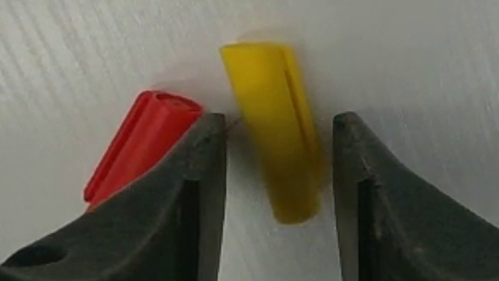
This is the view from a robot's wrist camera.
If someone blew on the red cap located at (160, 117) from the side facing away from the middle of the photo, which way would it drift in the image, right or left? right
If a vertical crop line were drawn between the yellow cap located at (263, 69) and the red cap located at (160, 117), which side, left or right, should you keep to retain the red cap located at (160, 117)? left
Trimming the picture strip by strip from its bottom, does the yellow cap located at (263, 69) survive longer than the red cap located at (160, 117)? yes
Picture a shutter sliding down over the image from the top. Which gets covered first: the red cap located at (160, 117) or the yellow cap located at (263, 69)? the yellow cap
